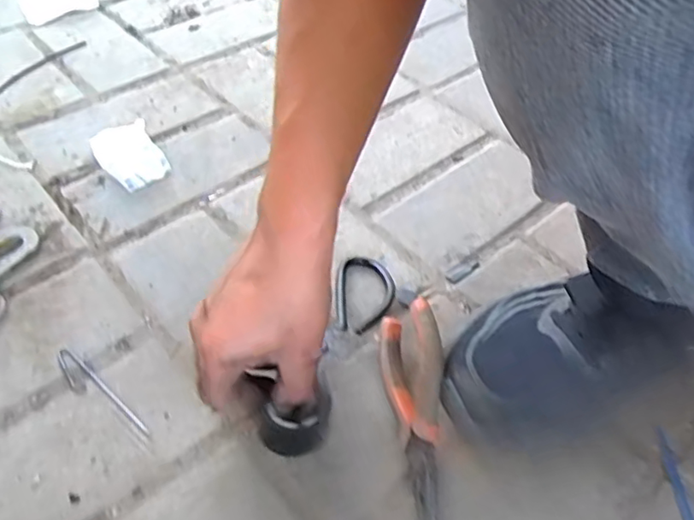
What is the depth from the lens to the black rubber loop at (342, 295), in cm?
45.6
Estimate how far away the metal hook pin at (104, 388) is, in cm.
40.3
